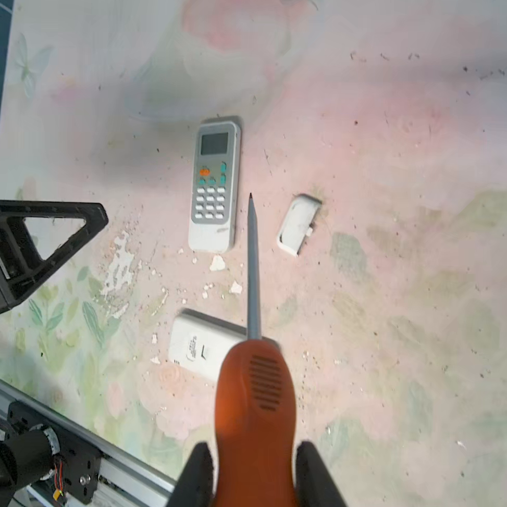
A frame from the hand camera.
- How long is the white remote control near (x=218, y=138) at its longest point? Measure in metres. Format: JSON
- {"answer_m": 0.138}
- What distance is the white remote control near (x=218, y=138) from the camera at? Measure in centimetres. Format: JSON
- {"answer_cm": 39.3}
